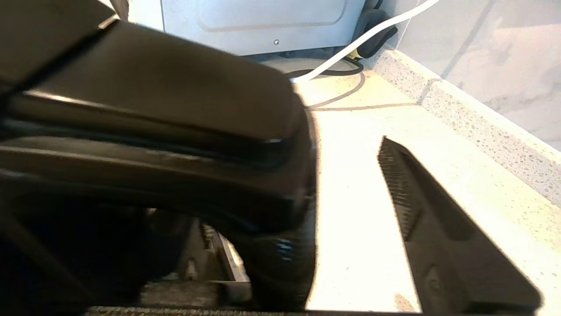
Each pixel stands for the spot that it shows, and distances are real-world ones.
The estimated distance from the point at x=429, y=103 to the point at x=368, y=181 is 21 centimeters.
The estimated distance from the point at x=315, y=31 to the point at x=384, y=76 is 14 centimeters.
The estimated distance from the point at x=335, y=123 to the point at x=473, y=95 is 20 centimeters.
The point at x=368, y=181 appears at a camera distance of 30 centimeters.
